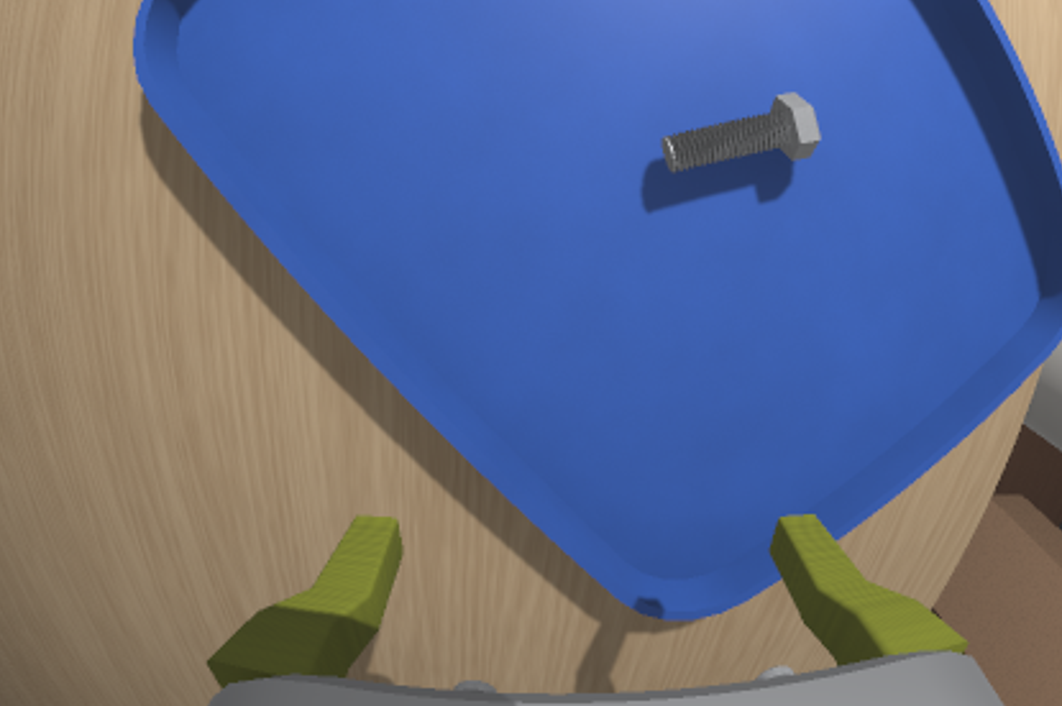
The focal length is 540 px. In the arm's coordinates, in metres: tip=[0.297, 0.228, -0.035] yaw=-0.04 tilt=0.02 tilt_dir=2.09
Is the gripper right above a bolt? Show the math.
Bolt: pixel (748, 136)
Where the gripper would land: (578, 409)
Error right in the image ≈ 0.039 m
Error up in the image ≈ 0.080 m
Image right, in the arm's axes = (cos(yaw), sin(yaw)) = (cos(-0.04), sin(-0.04)) = (0.999, -0.040)
Image up, in the arm's axes = (-sin(yaw), cos(yaw)) = (0.040, 0.999)
Move = error right * image right + error up * image up = 0.039 * (0.999, -0.040) + 0.080 * (0.040, 0.999) = (0.042, 0.078) m
New position = tip + move = (0.297, 0.228) + (0.042, 0.078) = (0.339, 0.306) m
Distance to move = sqrt(0.042^2 + 0.078^2) = 0.089 m
Lined up (within 0.02 m)? 0.089 >= 0.02, so no
